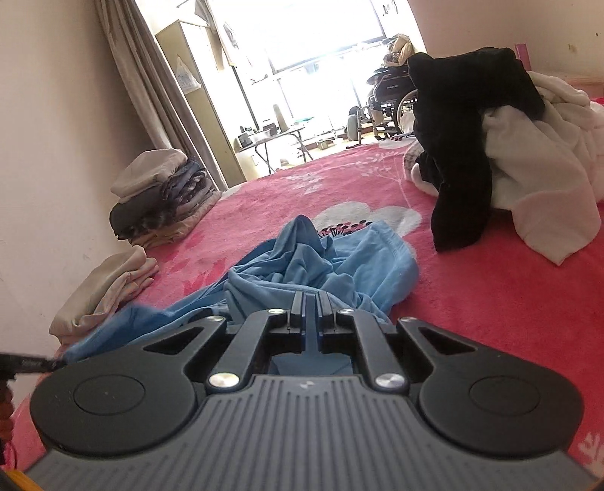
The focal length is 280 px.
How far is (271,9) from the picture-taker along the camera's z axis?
8.200 ft

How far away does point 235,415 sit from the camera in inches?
1.81

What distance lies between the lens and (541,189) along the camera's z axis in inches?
8.13

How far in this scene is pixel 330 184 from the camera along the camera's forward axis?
56.2 cm

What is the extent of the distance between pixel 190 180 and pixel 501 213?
27.63 inches

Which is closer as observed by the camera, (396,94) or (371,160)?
(371,160)

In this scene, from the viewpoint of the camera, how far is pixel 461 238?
258mm

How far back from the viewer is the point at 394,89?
1769mm

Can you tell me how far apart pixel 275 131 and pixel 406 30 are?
125.5 cm

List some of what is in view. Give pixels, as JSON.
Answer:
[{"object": "blue garment", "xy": [321, 264]}]

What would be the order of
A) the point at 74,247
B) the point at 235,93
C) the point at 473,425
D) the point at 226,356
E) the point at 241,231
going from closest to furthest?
the point at 473,425 < the point at 226,356 < the point at 241,231 < the point at 74,247 < the point at 235,93

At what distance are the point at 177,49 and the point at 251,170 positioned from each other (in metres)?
1.209

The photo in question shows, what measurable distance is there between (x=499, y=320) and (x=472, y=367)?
0.163 m

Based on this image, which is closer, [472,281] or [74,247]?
[472,281]

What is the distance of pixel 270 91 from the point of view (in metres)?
2.926

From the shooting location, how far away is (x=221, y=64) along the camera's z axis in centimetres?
213.9

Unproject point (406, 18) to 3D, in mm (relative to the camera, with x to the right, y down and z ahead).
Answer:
(614, -1373, 1283)

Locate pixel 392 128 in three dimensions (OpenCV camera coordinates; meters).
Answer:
(0.666, -0.865, 2.055)
